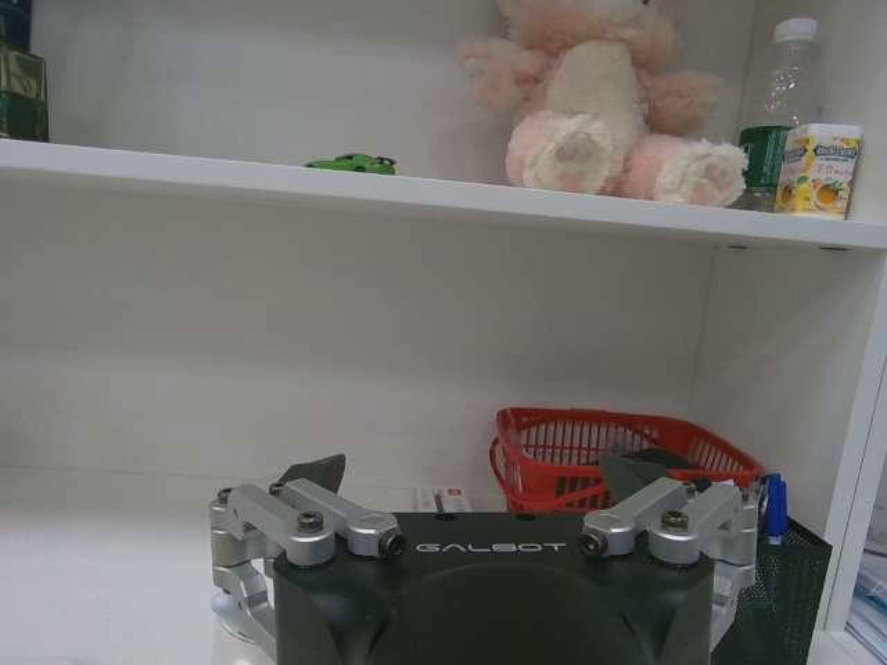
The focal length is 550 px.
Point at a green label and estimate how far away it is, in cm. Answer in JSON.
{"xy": [762, 144], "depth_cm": 49.2}
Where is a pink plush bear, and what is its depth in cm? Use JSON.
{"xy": [602, 153], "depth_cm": 41.6}
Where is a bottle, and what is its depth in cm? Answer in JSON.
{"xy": [780, 86], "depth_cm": 49.0}
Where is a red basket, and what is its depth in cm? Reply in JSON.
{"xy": [534, 464], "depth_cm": 49.9}
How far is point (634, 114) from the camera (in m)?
0.500
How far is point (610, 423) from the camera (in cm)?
67.2
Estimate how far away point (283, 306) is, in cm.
62.8
